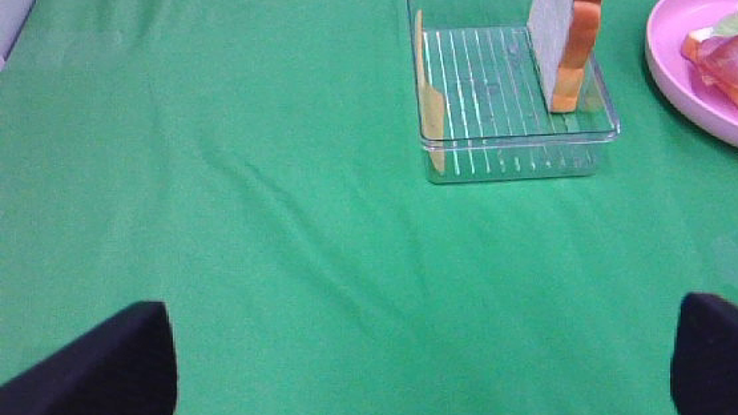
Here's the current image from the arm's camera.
Operator: The bread slice near (563,25): still ahead of the fingertips after they advance 30 inches in the direction they face?
Robot: No.
Operator: left/right + up/down from the tool axis to the bread slice near (563,25)
Measure in inches.
Robot: 4.1 inches right, 0.1 inches up.
